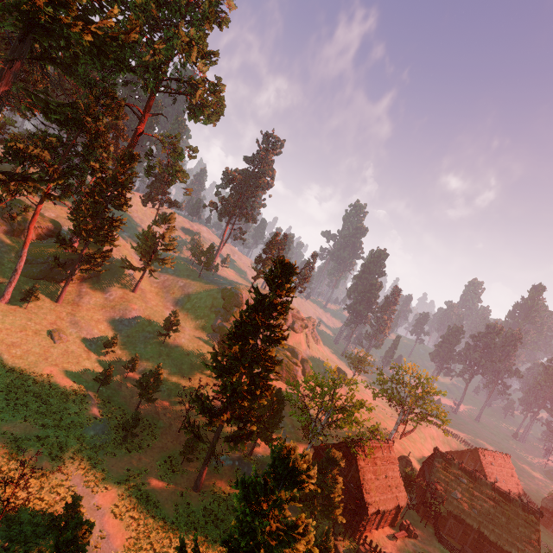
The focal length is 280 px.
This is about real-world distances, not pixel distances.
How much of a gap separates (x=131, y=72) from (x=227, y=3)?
1777cm

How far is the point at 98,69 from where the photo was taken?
33.5 metres

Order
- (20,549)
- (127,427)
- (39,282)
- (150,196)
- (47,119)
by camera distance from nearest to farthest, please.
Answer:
(20,549), (127,427), (47,119), (39,282), (150,196)

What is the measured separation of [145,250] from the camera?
5231 centimetres

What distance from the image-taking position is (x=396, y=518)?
3281cm

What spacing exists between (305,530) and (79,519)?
12.3 metres

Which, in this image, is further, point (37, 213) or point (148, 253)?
point (148, 253)

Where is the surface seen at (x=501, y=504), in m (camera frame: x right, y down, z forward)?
(29.28, 29.62, 35.97)

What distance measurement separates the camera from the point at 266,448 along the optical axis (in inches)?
1449

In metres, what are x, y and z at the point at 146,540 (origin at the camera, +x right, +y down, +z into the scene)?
(-10.20, 20.70, 21.69)

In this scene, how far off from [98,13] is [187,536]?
58830 mm

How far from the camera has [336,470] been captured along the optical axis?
25344 mm

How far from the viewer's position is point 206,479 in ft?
95.4

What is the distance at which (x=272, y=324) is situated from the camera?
28656mm

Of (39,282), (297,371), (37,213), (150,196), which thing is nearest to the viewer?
(37,213)

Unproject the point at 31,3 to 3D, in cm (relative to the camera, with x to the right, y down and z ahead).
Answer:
(-2302, -2570, 2598)

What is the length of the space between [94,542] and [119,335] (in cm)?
2785

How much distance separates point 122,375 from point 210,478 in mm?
17803

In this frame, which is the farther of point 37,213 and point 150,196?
point 150,196

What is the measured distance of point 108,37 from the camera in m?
32.5

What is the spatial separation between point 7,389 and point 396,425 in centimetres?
5391

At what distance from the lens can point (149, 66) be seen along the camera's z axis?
128ft

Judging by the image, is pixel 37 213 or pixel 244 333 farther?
pixel 37 213
